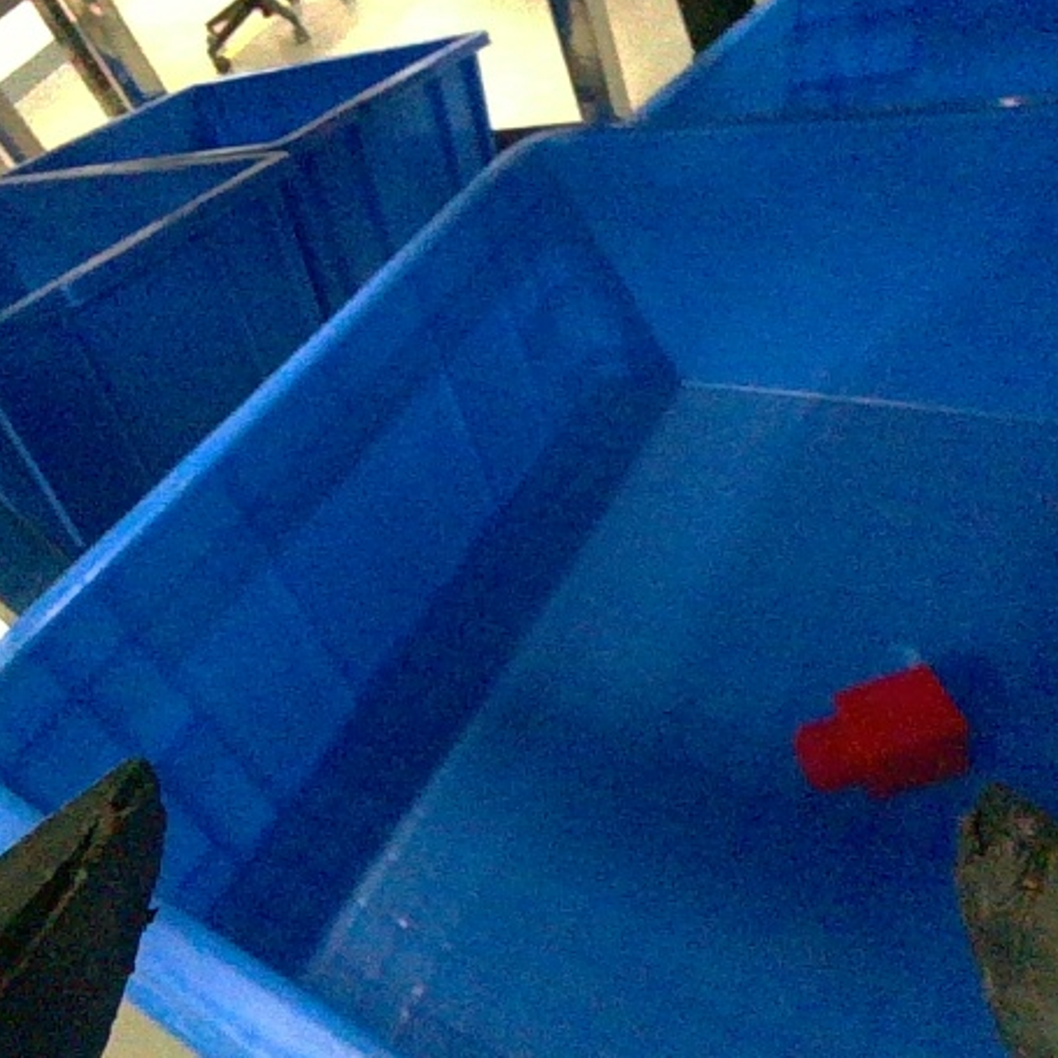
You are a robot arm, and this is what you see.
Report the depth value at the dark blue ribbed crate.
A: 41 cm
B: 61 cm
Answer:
A: 41 cm
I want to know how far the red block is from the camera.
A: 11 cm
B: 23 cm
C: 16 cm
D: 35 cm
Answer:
D: 35 cm
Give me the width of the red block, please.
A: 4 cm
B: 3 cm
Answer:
A: 4 cm
